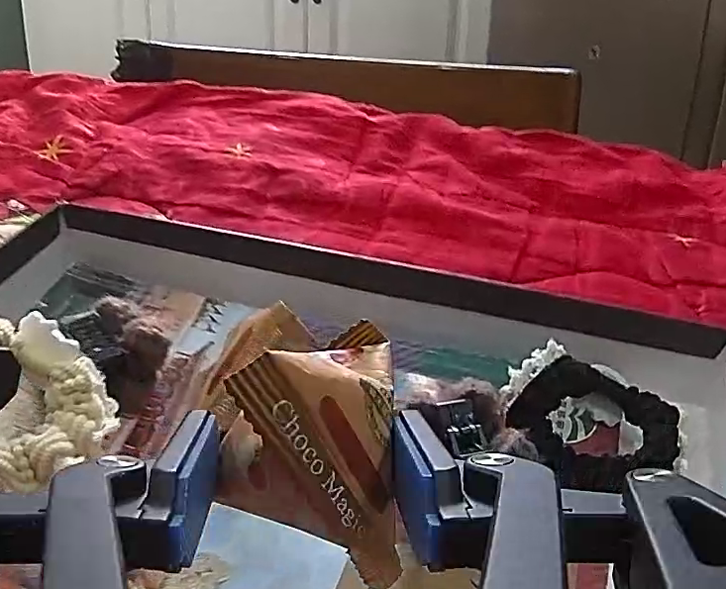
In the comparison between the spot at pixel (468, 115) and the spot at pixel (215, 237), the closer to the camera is the spot at pixel (215, 237).
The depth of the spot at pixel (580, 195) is 17.4 inches.
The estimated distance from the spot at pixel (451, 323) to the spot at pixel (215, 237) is 4.4 inches.
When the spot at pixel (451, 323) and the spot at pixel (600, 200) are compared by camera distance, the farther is the spot at pixel (600, 200).
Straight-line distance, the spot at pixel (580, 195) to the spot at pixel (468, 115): 9.3 inches.
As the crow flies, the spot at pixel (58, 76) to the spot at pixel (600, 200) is 17.3 inches.
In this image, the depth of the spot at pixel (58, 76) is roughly 22.2 inches.
